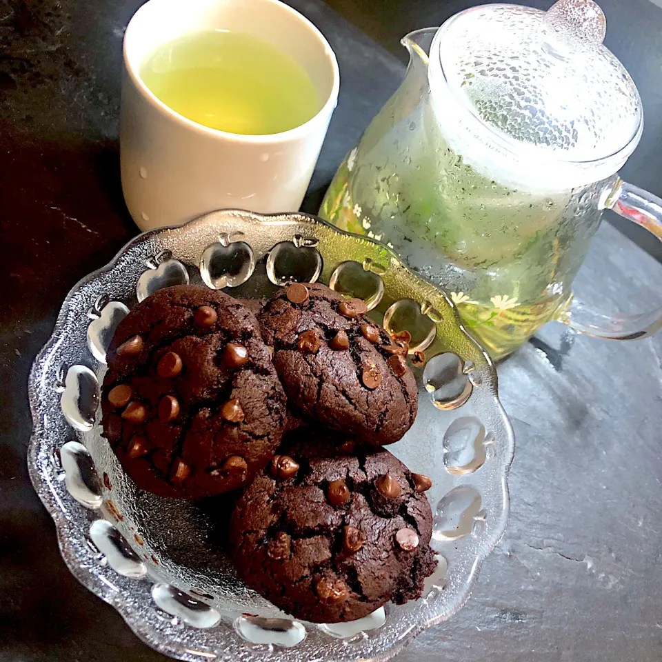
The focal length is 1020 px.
Prompt: distance camera the textured glass teapot body
Answer in centimeters. Just the number.
Response: 35.8

Prompt: distance camera the chocolate cookie at x=190, y=393
Answer in centimeters. Just the number.
Response: 31.5

Prompt: distance camera the cookie stack
Answer in centimeters. Just the number.
Response: 32.4

Prompt: distance camera the green tea in mug at x=232, y=83
Answer in centimeters. Just the number.
Response: 39.9

